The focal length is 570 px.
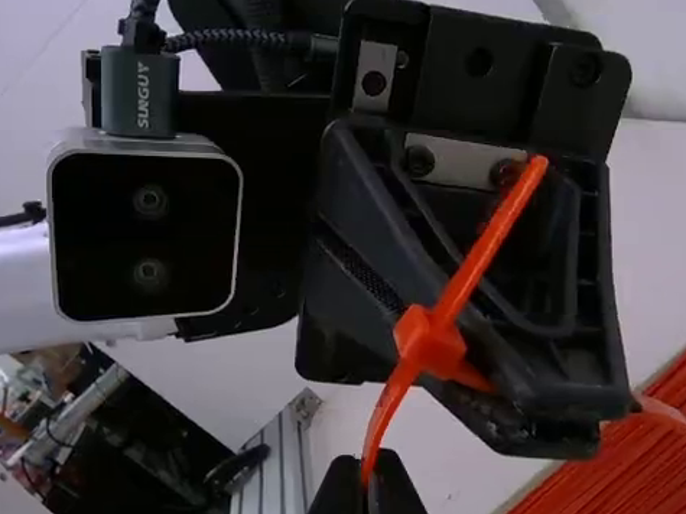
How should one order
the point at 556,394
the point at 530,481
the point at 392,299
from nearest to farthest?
the point at 556,394
the point at 392,299
the point at 530,481

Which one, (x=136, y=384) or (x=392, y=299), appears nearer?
(x=392, y=299)

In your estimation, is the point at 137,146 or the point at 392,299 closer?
the point at 392,299

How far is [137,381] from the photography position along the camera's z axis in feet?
5.981

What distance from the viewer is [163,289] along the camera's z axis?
13.7 cm

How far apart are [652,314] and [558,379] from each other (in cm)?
50.8

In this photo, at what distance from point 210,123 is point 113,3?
0.669 meters

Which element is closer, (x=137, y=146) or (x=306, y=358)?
(x=137, y=146)

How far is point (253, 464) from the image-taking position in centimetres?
79.9

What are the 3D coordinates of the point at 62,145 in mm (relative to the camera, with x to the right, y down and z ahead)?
(-59, -24, 122)

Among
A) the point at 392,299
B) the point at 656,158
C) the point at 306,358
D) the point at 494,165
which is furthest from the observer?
the point at 656,158

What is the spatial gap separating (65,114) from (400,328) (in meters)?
0.765

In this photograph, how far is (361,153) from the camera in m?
0.116

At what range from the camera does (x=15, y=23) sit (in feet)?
2.288

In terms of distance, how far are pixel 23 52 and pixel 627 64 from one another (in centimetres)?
76.5

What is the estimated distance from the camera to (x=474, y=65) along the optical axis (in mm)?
133

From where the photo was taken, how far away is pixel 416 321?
0.081 m

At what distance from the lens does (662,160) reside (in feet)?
2.200

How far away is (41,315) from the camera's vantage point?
0.822 ft

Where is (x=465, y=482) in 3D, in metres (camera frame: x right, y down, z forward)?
(0.118, 0.217, 0.533)

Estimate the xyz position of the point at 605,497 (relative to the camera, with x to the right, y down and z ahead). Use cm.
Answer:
(19.5, 17.8, 40.5)

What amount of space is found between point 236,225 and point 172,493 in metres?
2.182

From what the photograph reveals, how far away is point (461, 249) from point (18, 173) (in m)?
0.768
